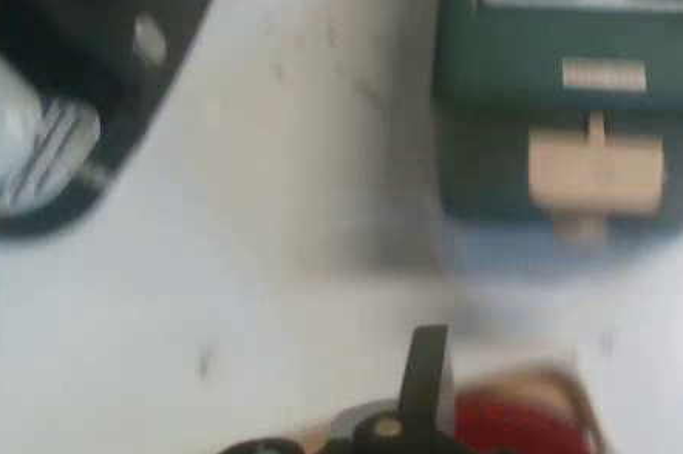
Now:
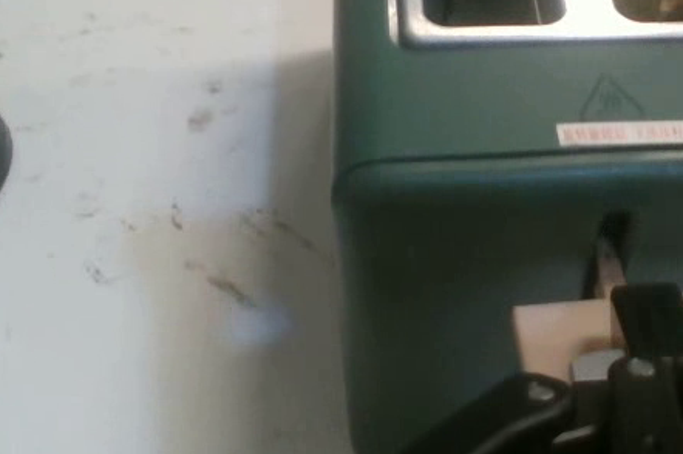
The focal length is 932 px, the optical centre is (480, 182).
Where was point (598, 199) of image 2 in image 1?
[583, 117]
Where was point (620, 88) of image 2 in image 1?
[608, 46]
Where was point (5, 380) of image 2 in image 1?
[224, 144]
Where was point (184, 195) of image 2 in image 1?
[336, 19]
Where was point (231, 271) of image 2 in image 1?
[367, 79]
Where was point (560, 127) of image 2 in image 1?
[565, 73]
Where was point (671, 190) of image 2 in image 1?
[627, 116]
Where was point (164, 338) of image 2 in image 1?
[324, 126]
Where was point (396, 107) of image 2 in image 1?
[470, 49]
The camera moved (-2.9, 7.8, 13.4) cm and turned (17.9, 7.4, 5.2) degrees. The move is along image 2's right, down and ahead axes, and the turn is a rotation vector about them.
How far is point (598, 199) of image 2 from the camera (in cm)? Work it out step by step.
In image 1: (583, 117)
Lens distortion: small
Without the rotation = (583, 117) rotated by (-17.9, -7.4, -5.2) degrees = (470, 409)
Shift in y = 409 - 199 = 210 px
Pixels from centre = 409 - 182 = 227 px
Depth = (focal length × move down - pixels from centre × move ahead) / shift = (932 × 7.8 - 227 × 13.4) / 210 = (7269.6 - 3041.8) / 210 = 4227.8 / 210 = 20.1 cm
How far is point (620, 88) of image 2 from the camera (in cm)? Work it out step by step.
In image 1: (608, 46)
Lens distortion: small
Without the rotation = (608, 46) rotated by (-17.9, -7.4, -5.2) degrees = (487, 334)
Shift in y = 334 - 88 = 246 px
Pixels from centre = 334 - 182 = 152 px
Depth = (focal length × move down - pixels from centre × move ahead) / shift = (932 × 7.8 - 152 × 13.4) / 246 = (7269.6 - 2036.8) / 246 = 5232.8 / 246 = 21.3 cm
